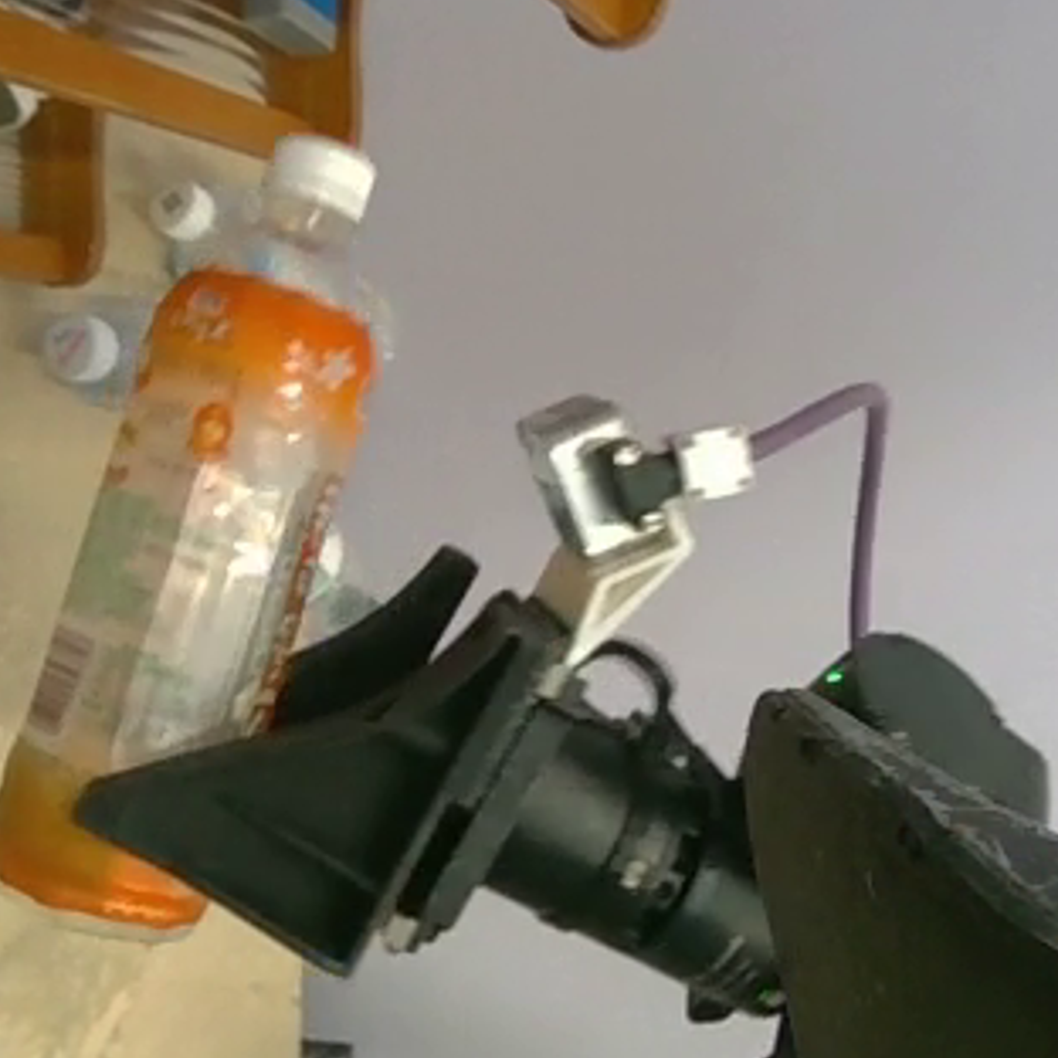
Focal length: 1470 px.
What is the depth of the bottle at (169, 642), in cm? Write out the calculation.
Physical size ≈ 20.4 cm
Endpoints: (79, 919), (333, 142)
Size in the image = √((333 − 79)² + (919 − 142)²) = 817 px
Depth = focal length × physical size / size in the image = 1470 × 20.4 / 817 = 36.7 cm
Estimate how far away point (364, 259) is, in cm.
99.3
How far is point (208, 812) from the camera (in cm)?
35.9
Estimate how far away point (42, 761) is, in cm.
36.1
